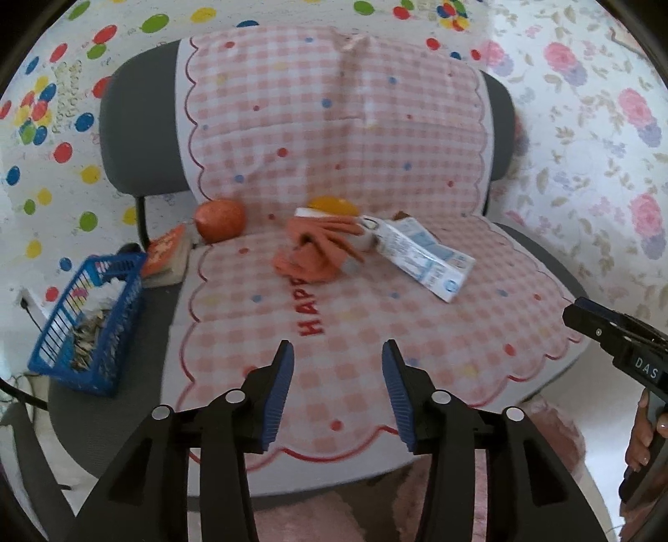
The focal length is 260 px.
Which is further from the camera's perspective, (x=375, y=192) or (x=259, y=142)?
(x=375, y=192)

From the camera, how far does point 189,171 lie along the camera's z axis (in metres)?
0.320

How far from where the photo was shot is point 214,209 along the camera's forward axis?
340mm

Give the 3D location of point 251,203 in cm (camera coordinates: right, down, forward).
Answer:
(-13.8, -13.2, 39.2)

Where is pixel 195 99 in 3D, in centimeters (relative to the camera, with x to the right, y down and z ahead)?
(-20.4, -26.8, 26.0)

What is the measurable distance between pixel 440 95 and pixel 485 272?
13.01 inches

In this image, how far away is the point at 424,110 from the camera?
0.357 metres

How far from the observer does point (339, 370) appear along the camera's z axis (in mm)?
206

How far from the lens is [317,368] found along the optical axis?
0.208m

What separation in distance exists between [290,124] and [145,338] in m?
0.332

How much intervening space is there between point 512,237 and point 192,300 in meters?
0.570

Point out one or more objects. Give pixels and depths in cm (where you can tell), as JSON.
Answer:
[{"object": "blue plastic basket", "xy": [90, 325]}, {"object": "grey chair", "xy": [138, 125]}, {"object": "orange rubber glove", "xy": [317, 250], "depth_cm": 26.2}, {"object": "red-orange fruit", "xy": [220, 220], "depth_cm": 34.3}, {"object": "pink checked cloth", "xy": [355, 138], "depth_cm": 36.0}]

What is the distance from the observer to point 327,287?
0.924 ft

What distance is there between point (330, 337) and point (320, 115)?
30.4cm

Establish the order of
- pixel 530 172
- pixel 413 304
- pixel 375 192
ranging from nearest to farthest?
pixel 413 304
pixel 375 192
pixel 530 172

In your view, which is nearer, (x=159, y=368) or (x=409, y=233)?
(x=159, y=368)

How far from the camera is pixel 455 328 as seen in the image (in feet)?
0.800

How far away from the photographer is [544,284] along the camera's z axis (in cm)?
32.4
